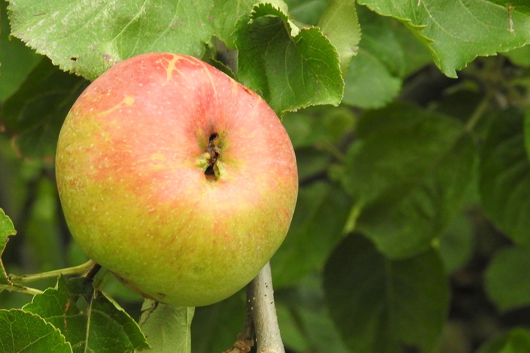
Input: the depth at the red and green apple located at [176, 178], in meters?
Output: 0.258 meters
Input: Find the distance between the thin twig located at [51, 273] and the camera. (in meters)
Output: 0.287 meters
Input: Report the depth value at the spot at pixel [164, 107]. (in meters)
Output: 0.263 meters
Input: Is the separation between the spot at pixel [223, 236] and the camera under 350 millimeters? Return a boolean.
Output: true
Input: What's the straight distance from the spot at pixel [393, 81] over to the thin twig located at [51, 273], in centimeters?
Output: 19.2 centimeters
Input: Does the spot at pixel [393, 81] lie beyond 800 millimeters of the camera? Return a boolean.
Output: false
